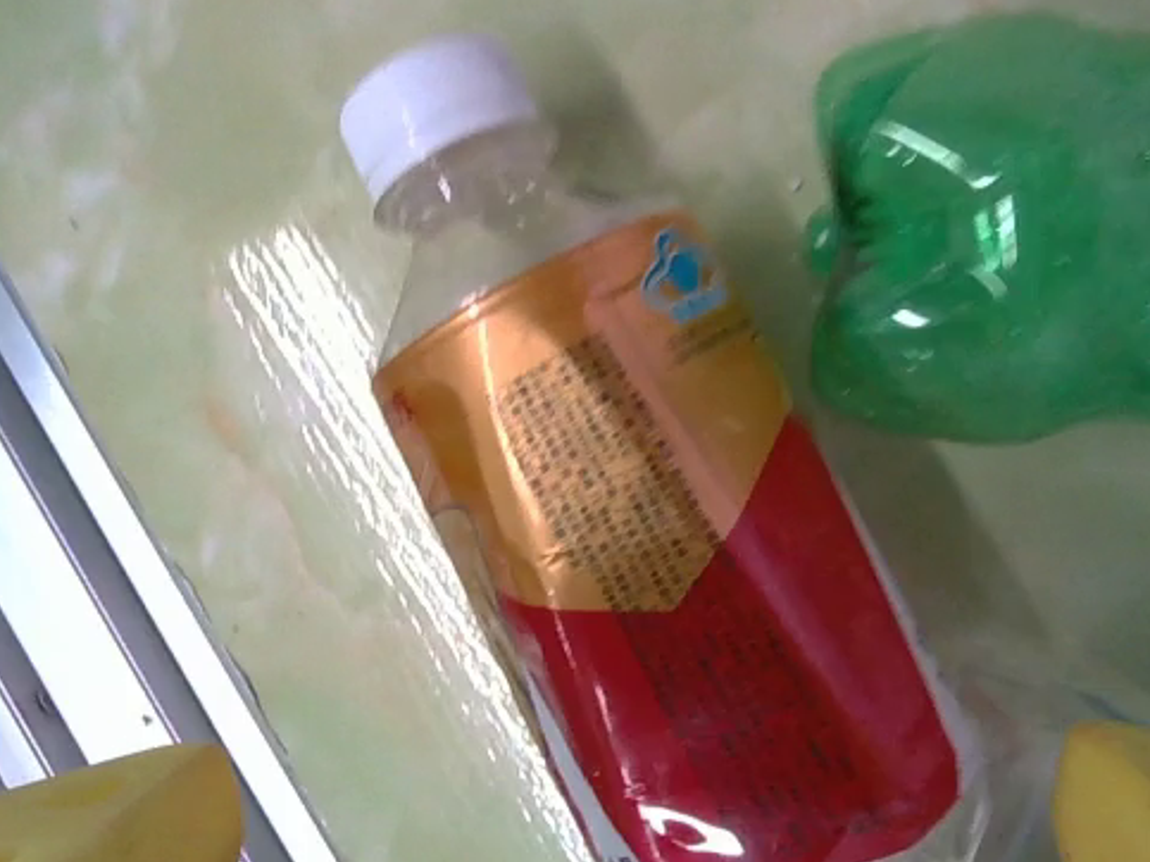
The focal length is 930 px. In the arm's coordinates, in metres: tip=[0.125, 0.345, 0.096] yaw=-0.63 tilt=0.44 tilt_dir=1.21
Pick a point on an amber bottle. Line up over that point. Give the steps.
Amber bottle: at (670, 606)
Where the gripper would land: (669, 700)
Error right in the image ~ 0.001 m
Error up in the image ~ 0.012 m
Image right, in the arm's axes = (cos(yaw), sin(yaw)) = (cos(-0.63), sin(-0.63)) = (0.808, -0.589)
Image up, in the arm's axes = (-sin(yaw), cos(yaw)) = (0.589, 0.808)
Move = error right * image right + error up * image up = 0.001 * (0.808, -0.589) + 0.012 * (0.589, 0.808) = (0.008, 0.009) m
Goal = tip + move = (0.125, 0.345) + (0.008, 0.009) = (0.133, 0.354) m
Length of the move = sqrt(0.008**2 + 0.009**2) = 0.012 m
Already lined up (within 0.02 m)? 0.012 < 0.02, so yes
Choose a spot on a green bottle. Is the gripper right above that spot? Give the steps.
Green bottle: at (1122, 298)
Where the gripper would land: (669, 700)
Error right in the image ~ 0.059 m
Error up in the image ~ 0.049 m
Image right, in the arm's axes = (cos(yaw), sin(yaw)) = (cos(-0.63), sin(-0.63)) = (0.808, -0.589)
Image up, in the arm's axes = (-sin(yaw), cos(yaw)) = (0.589, 0.808)
Move = error right * image right + error up * image up = 0.059 * (0.808, -0.589) + 0.049 * (0.589, 0.808) = (0.077, 0.005) m
Goal = tip + move = (0.125, 0.345) + (0.077, 0.005) = (0.202, 0.350) m
Length of the move = sqrt(0.077**2 + 0.005**2) = 0.077 m
Lined up (within 0.02 m)? 0.077 >= 0.02, so no
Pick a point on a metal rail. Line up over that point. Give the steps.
Metal rail: at (3, 534)
Where the gripper would land: (669, 700)
Error right in the image ~ -0.144 m
Error up in the image ~ 0.015 m
Image right, in the arm's axes = (cos(yaw), sin(yaw)) = (cos(-0.63), sin(-0.63)) = (0.808, -0.589)
Image up, in the arm's axes = (-sin(yaw), cos(yaw)) = (0.589, 0.808)
Move = error right * image right + error up * image up = -0.144 * (0.808, -0.589) + 0.015 * (0.589, 0.808) = (-0.108, 0.097) m
Goal = tip + move = (0.125, 0.345) + (-0.108, 0.097) = (0.017, 0.442) m
Length of the move = sqrt((-0.108)**2 + 0.097**2) = 0.145 m
Already lined up (within 0.02 m)? 0.145 >= 0.02, so no
